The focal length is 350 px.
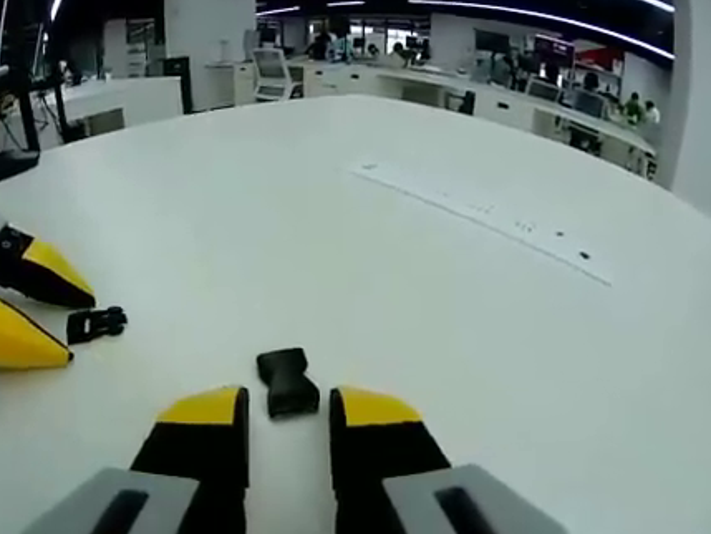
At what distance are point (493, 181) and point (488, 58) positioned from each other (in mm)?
5105

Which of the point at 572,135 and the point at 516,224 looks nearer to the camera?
the point at 516,224

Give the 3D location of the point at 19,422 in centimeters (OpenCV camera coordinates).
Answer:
(-13.4, 7.1, 8.3)

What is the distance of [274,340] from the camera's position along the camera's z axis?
0.15 meters

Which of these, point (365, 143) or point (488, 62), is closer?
point (365, 143)

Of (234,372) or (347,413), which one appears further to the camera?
(234,372)

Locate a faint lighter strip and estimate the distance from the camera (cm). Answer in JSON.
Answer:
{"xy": [479, 216], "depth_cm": 27.7}

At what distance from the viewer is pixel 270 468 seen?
0.10 metres

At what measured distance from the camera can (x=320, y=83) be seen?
274.1 centimetres

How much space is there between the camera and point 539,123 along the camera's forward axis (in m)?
1.94

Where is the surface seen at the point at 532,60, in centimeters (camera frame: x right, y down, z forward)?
(274.9, -286.7, 396.8)

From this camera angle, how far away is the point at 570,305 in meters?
0.19

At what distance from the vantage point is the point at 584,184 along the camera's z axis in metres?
0.41

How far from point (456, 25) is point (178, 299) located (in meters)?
5.84

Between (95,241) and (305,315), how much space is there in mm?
168

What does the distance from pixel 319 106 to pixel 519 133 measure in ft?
1.44

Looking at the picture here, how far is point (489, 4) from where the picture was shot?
3805mm

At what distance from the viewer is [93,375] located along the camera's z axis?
115 millimetres
